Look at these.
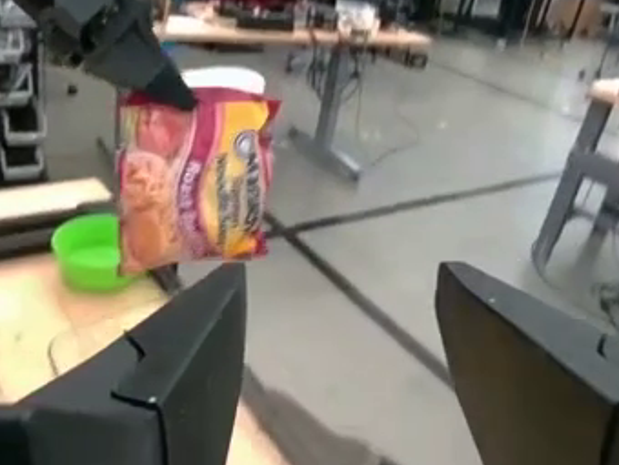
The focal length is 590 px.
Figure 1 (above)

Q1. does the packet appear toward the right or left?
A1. Left

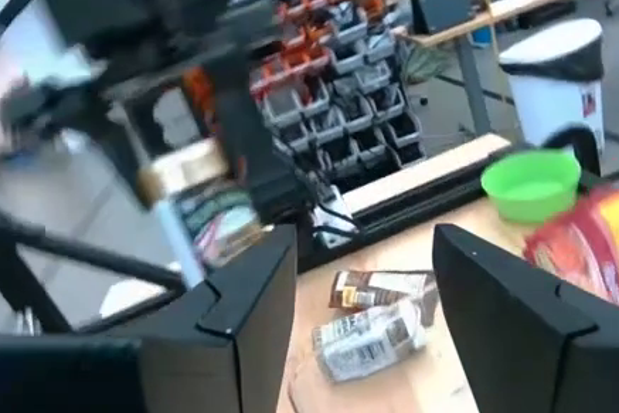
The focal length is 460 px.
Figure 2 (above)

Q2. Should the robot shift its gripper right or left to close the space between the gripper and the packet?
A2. Right

